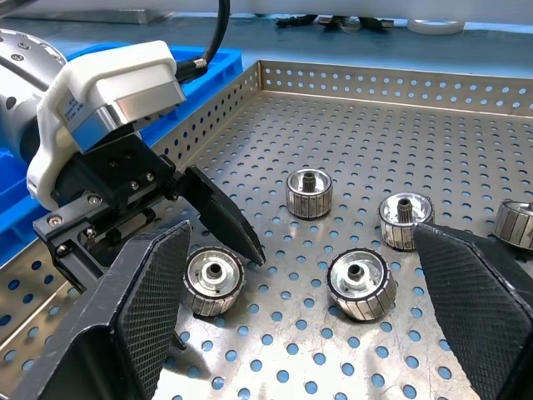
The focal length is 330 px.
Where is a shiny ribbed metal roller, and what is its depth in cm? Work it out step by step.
Position in the image: (213, 278)
Opposite edges: (204, 316), (222, 248)
Size in pixels = √((222 - 204)² + (316 - 248)²) = 70 px
True size ≈ 4.1 cm
Distance = focal length · true size / size in pixels = 330 · 4.1 / 70 = 19.3 cm
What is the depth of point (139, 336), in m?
0.066
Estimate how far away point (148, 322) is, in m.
0.070
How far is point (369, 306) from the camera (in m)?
0.177
